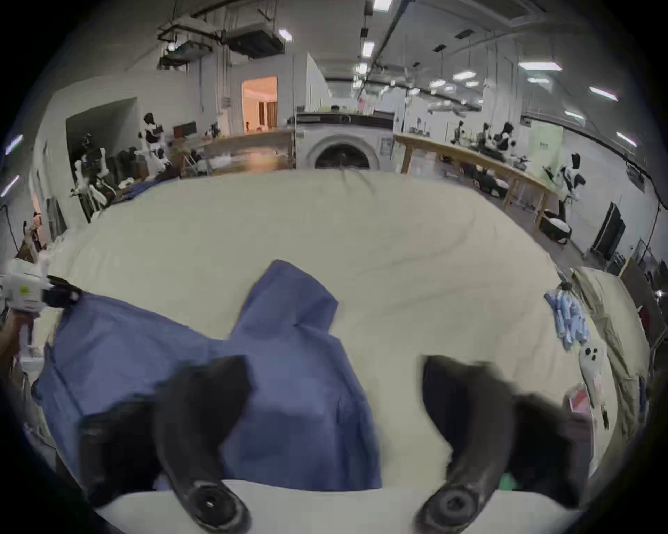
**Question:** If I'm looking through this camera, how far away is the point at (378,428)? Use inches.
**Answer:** 5.1 inches

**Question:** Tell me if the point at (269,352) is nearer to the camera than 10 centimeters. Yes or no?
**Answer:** No

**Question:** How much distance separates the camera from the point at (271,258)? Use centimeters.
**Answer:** 29.8 centimeters

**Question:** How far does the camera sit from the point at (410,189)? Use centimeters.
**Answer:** 59.9 centimeters

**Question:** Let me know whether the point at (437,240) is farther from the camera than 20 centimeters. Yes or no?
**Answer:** Yes

